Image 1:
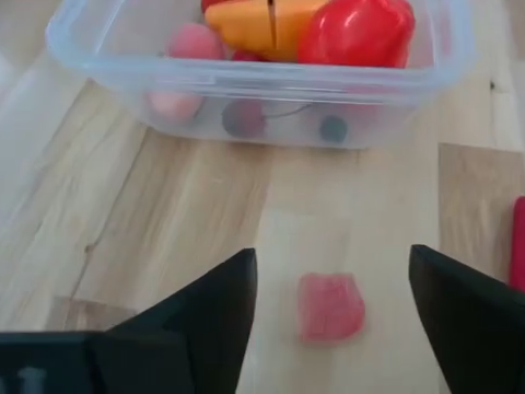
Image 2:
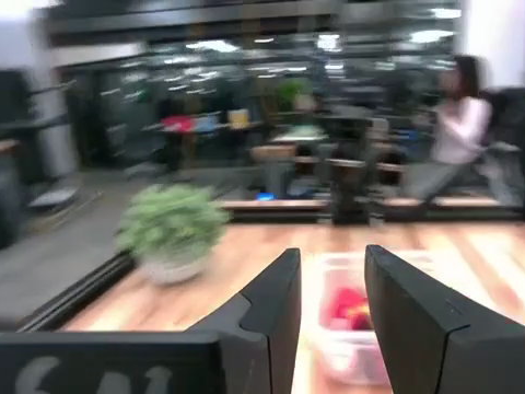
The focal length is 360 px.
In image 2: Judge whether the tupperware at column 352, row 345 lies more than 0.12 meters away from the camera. Yes.
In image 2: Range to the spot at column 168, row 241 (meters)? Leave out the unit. 0.506
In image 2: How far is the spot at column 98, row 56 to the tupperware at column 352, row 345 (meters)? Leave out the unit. 5.113
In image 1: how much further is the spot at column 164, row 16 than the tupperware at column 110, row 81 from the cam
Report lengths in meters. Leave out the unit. 0.067
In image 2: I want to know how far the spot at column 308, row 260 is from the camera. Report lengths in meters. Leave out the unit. 0.583
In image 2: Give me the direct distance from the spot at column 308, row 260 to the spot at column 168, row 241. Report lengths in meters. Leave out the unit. 0.224
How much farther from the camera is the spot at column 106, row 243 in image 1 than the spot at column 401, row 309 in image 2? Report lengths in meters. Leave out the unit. 0.108
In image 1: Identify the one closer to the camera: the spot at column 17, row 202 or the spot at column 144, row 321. spot at column 144, row 321
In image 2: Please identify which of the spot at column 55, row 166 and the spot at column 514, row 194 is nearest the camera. spot at column 514, row 194
